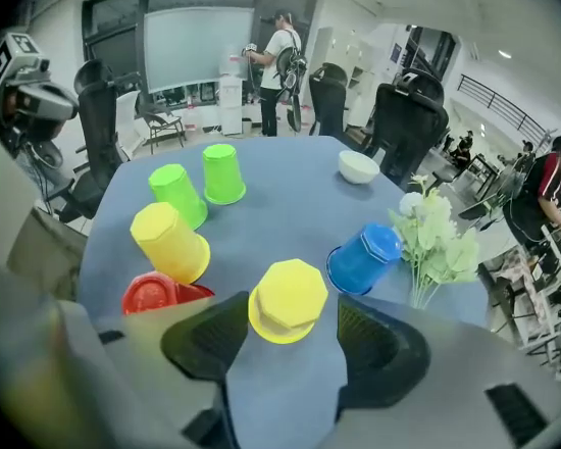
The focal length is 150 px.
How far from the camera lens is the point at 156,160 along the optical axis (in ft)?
1.041

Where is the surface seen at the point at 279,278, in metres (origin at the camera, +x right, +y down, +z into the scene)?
(-0.001, 0.037, 0.104)

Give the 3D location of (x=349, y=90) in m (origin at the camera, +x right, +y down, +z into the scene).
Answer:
(1.249, -2.545, 2.156)

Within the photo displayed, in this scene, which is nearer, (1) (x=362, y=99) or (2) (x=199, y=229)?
(2) (x=199, y=229)

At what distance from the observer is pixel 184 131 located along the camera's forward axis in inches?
79.41

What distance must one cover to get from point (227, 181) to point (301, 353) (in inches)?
9.59

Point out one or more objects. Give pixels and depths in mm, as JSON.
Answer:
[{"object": "upturned yellow plastic cup", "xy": [288, 301], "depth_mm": 95}, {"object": "upturned blue plastic cup", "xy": [364, 257], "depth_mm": 138}]

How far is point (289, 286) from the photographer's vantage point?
10.1 cm

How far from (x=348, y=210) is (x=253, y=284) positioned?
20.8 centimetres

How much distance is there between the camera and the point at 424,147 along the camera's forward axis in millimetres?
531

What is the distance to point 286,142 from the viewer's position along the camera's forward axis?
432 mm

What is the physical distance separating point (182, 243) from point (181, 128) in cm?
267.1

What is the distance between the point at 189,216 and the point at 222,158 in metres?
0.093

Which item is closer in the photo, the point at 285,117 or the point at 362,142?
the point at 362,142

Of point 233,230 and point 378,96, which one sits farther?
point 378,96

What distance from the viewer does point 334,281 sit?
18.1 cm

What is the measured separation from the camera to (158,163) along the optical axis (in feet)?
1.015

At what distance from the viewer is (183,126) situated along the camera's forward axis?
1955mm
